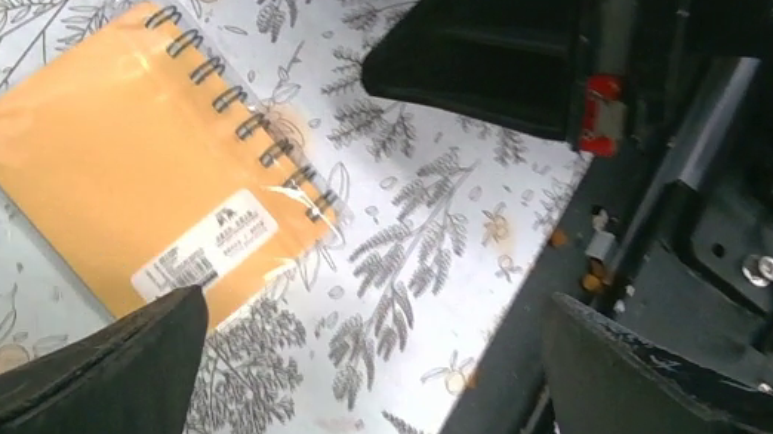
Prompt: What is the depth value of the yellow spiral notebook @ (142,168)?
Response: From the lens, the yellow spiral notebook @ (142,168) is about 22.1 cm away.

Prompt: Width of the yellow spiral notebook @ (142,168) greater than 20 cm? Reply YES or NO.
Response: NO.

